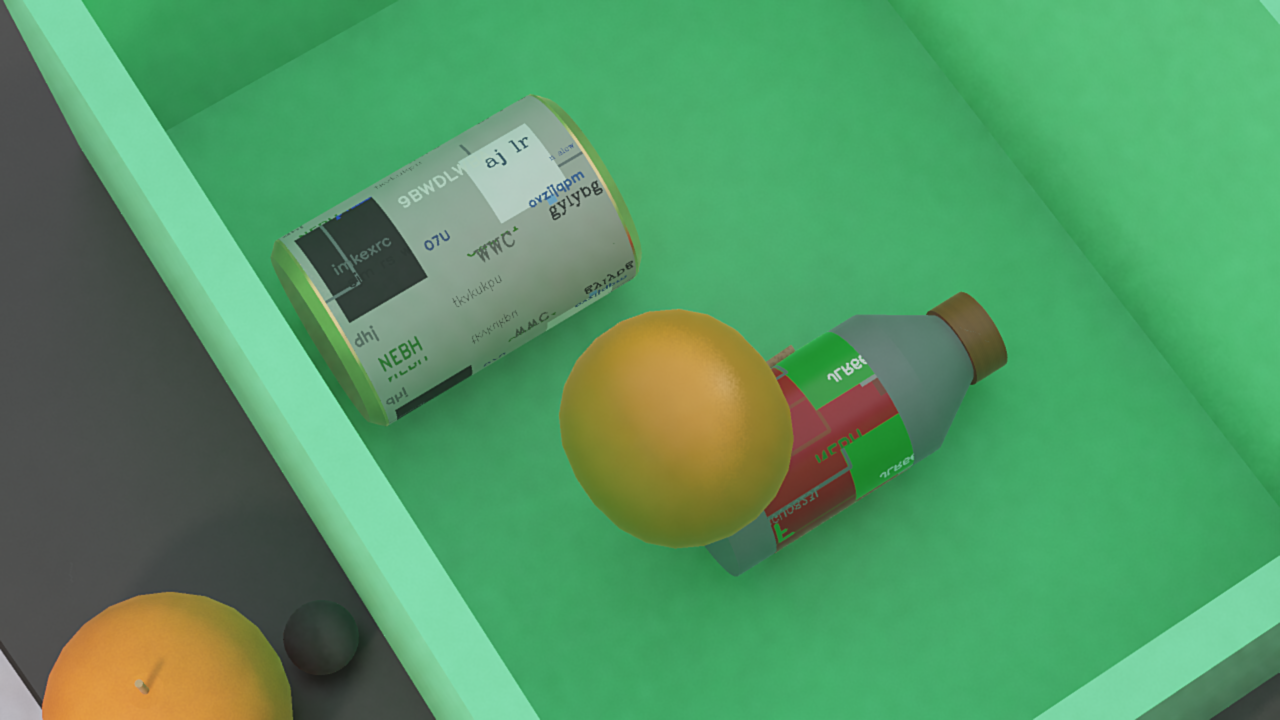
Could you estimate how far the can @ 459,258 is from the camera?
The can @ 459,258 sits about 78.5cm away.
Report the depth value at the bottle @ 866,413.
It's roughly 78.5cm from the lens.
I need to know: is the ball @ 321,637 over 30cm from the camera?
Yes.
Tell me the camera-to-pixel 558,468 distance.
Roughly 83.4cm.
